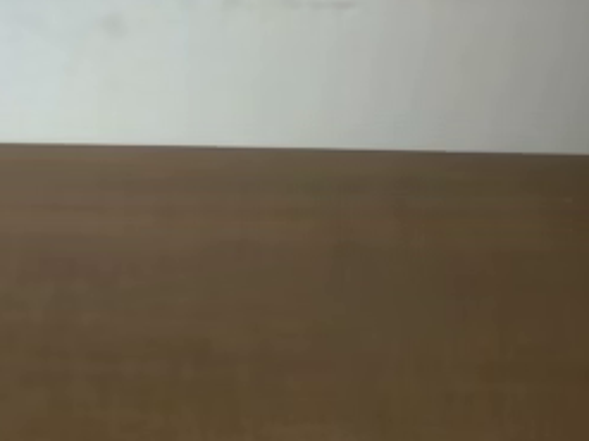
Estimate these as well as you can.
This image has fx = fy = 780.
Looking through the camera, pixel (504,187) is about 59.9 centimeters away.
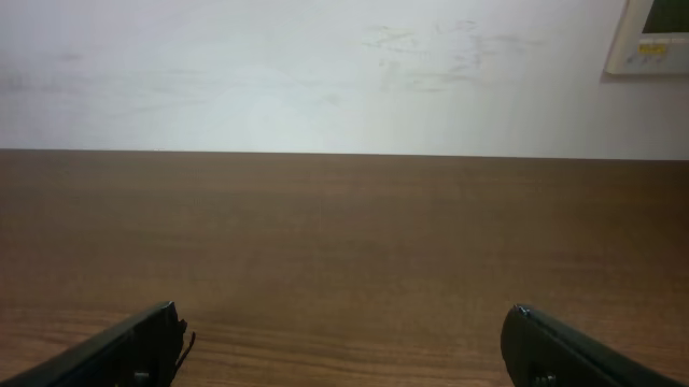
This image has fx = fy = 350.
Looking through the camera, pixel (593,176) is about 53.9 centimeters away.
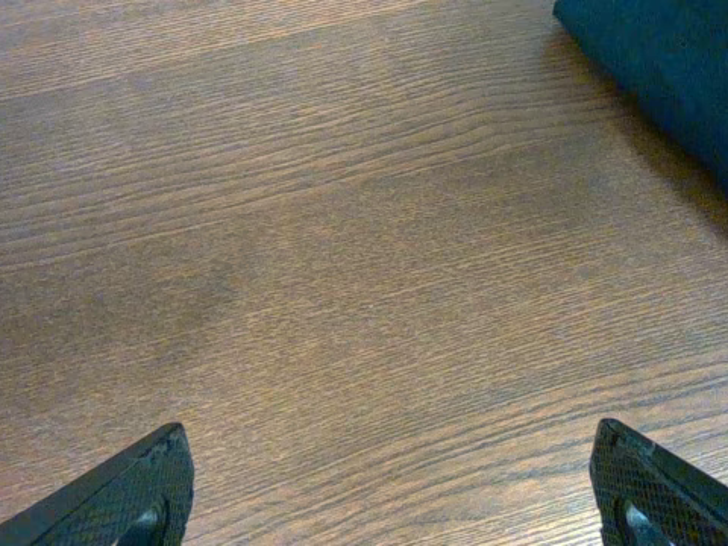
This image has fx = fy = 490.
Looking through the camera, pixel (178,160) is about 27.4 centimeters away.
